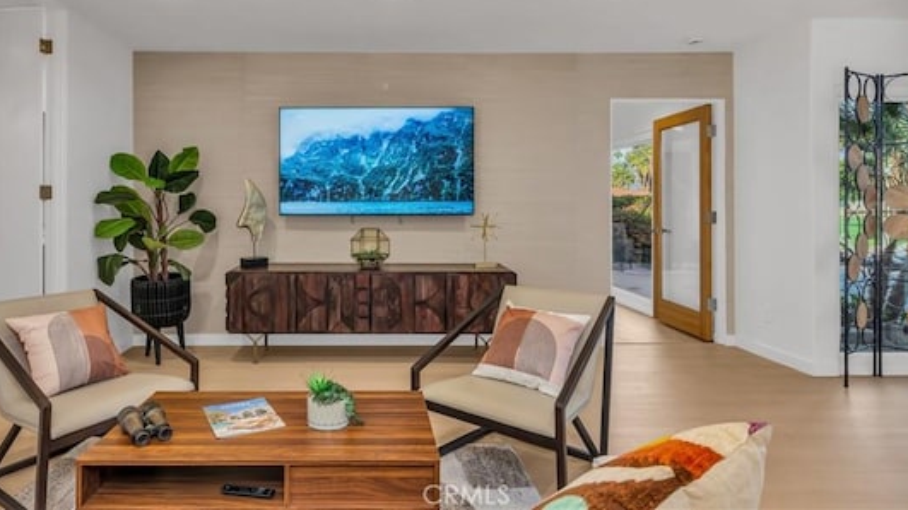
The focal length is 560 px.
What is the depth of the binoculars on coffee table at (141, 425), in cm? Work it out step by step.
Endpoints: (121, 430), (167, 417)
True size ≈ 15.8 cm
Size in the image = √((167 − 121)² + (430 − 417)²) = 48 px
Depth = focal length × true size ÷ size in the image = 560 × 15.8 ÷ 48 = 184.3 cm
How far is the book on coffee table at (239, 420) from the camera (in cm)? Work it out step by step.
Endpoints: (208, 423), (277, 412)
True size ≈ 25.6 cm
Size in the image = √((277 − 208)² + (423 − 412)²) = 70 px
Depth = focal length × true size ÷ size in the image = 560 × 25.6 ÷ 70 = 204.8 cm
